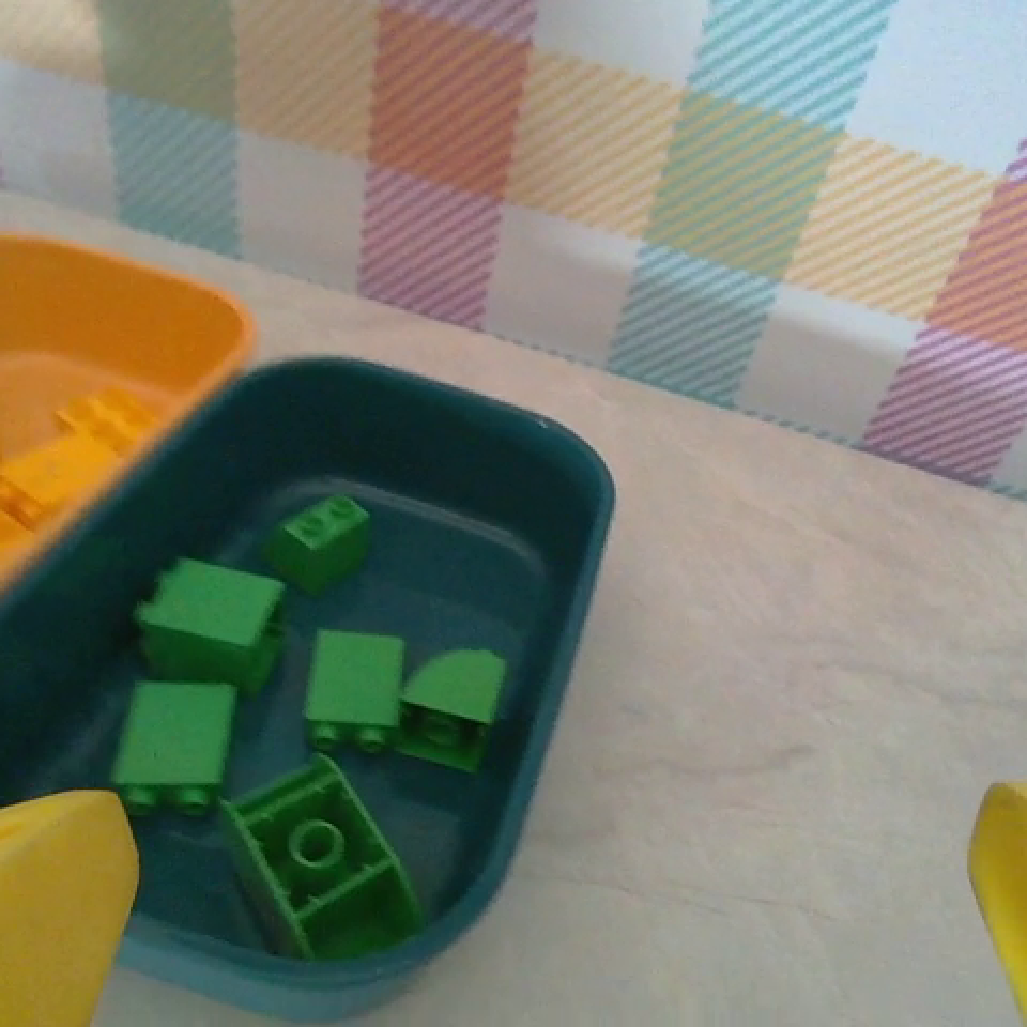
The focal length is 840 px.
Q1. Jaw opening for the green lego at x=212, y=625 in inches? No need to be exact.
A1. Probably around 2 inches.

Q2. How far apart are the green brick at x=174, y=739 and the yellow-orange container at x=41, y=322 in real space, point to point in inches? No need to be exact.
A2. Close to 10 inches.

Q3. Confirm or deny: the green brick at x=174, y=739 is wider than 3 inches.
A3. No

Q4. what is distance of the yellow-orange container at x=41, y=322 to the camera
(in inches) No need to be exact.
A4. 16 inches.

